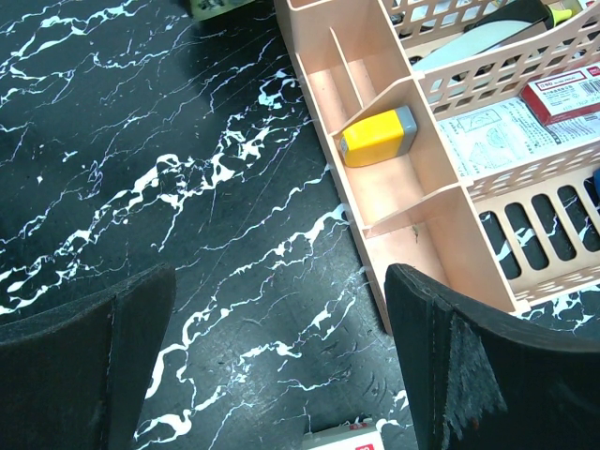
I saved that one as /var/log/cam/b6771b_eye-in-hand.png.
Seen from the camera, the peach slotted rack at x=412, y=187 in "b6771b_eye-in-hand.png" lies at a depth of 29 cm.
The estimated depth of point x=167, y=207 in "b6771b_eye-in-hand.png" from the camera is 33 cm.
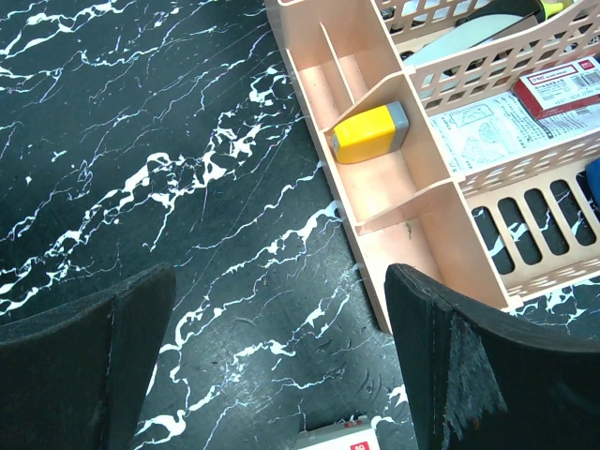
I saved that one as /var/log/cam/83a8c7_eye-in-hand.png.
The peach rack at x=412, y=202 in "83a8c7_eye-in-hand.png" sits 25 cm from the camera.
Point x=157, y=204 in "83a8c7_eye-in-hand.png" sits 33 cm from the camera.
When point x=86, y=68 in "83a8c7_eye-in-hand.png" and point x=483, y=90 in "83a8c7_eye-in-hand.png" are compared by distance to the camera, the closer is point x=483, y=90 in "83a8c7_eye-in-hand.png".
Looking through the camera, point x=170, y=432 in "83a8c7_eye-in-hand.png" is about 28 cm away.
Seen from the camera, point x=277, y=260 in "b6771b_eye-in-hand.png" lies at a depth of 31 cm.
